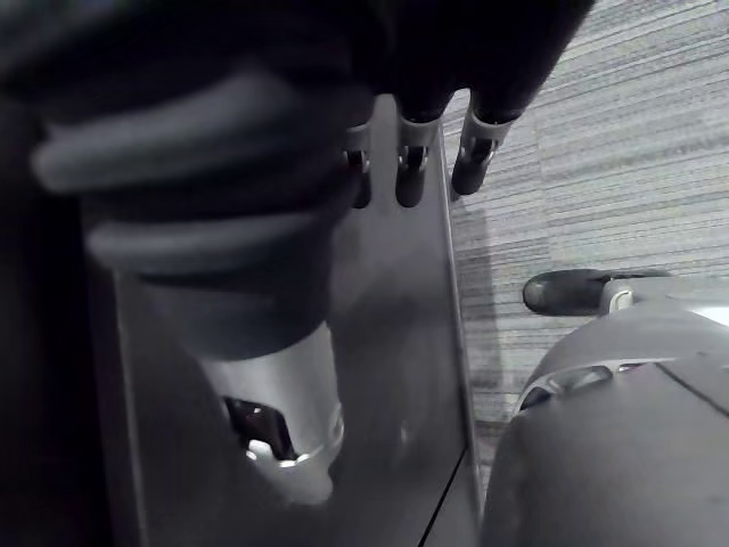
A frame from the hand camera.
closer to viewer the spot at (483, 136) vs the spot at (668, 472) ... The spot at (668, 472)
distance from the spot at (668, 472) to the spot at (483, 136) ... 0.116 meters
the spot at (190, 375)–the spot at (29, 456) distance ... 0.034 meters
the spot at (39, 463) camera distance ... 0.064 meters
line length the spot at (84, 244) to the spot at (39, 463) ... 0.044 meters
